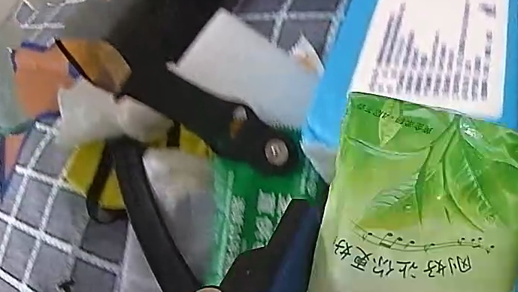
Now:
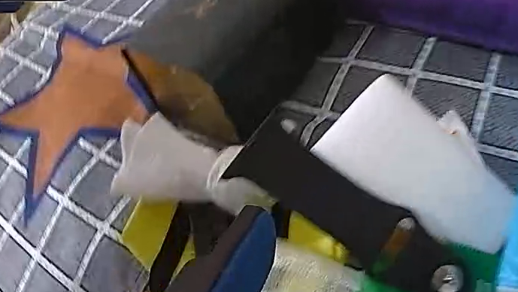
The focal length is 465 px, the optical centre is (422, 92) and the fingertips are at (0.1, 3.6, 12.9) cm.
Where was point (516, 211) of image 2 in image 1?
[315, 89]
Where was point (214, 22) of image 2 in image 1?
[118, 4]
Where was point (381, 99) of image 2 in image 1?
[225, 26]
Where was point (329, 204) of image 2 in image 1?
[190, 109]
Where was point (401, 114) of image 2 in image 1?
[241, 36]
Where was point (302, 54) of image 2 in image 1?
[193, 17]
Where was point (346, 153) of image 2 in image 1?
[198, 69]
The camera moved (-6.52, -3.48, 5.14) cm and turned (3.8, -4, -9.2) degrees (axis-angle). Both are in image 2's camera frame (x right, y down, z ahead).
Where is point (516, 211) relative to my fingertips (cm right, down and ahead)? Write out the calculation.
In image 1: (315, 89)
Lens distortion: small
Corrected for the turn = (315, 89) rotated by (-3.8, 4, 9.2) degrees = (348, 105)
Shift in x = 348 - 516 = -168 px
Pixels from centre = 348 - 422 = -74 px
Depth = (focal length × move right - pixels from centre × move ahead) / shift = (465 × (-6.52) - (-74) × 5.14) / (-168) = (-3031.8 - (-380.36)) / (-168) = -2651.44 / (-168) = 15.8 cm
Right of the camera ≈ 3.3 cm
Down from the camera ≈ 4.2 cm
Offset = (right, down, depth) - fingertips = (3.3, 4.2, 15.8) - (0.1, 3.6, 12.9) = (3.2, 0.6, 2.9) cm
Is that point where the fingertips would close? no
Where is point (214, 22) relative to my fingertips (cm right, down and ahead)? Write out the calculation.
In image 1: (118, 4)
Lens distortion: too large to triangulate
Estimated depth ≈ 21.9 cm
Right of the camera ≈ -10.6 cm
Down from the camera ≈ -3.5 cm
Offset = (right, down, depth) - fingertips = (-10.6, -3.5, 21.9) - (0.1, 3.6, 12.9) = (-10.7, -7.1, 9.0) cm
Is that point where the fingertips would close? no
